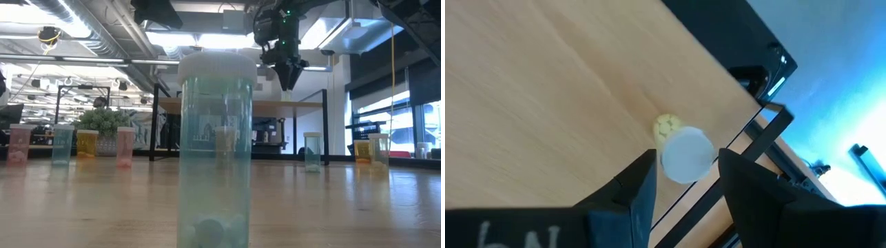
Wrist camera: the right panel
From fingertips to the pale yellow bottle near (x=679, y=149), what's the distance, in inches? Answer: 0.5 inches
